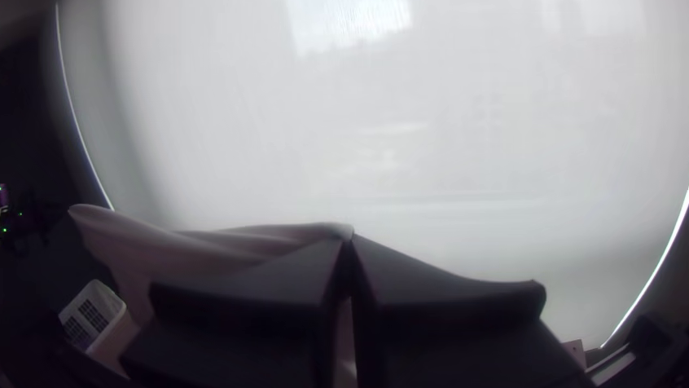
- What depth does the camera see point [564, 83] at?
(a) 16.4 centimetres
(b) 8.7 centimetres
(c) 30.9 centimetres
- c
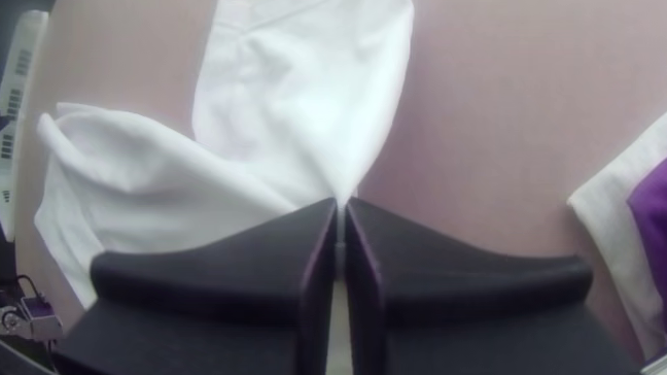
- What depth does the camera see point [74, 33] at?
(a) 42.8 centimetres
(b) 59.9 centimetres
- a
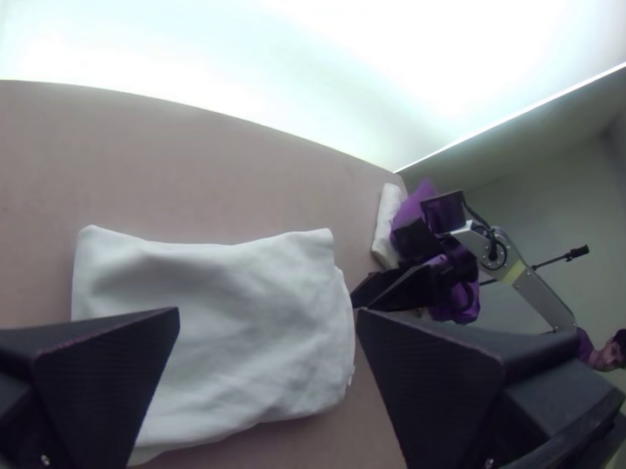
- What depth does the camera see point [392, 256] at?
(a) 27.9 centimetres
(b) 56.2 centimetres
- b
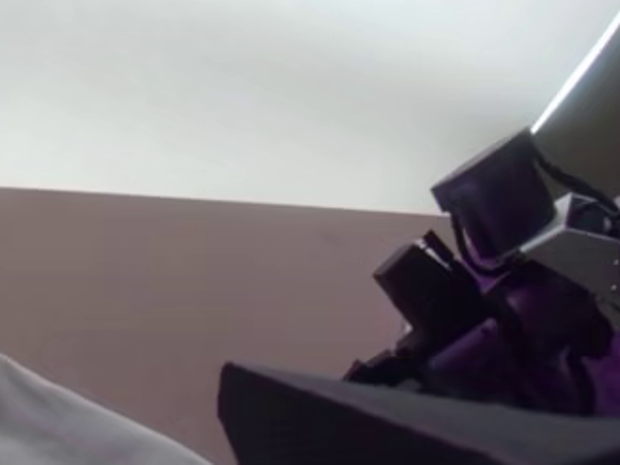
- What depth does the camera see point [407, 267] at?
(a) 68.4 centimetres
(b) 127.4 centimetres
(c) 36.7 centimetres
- c
